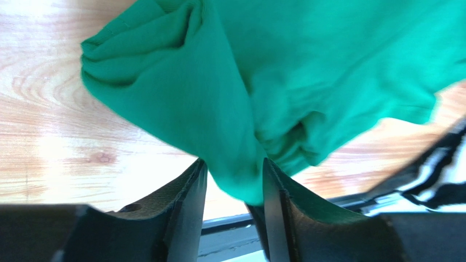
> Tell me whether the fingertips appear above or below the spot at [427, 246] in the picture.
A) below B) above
B
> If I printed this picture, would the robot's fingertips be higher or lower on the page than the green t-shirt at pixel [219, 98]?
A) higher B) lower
B
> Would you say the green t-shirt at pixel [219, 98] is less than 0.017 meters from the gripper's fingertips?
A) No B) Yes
A
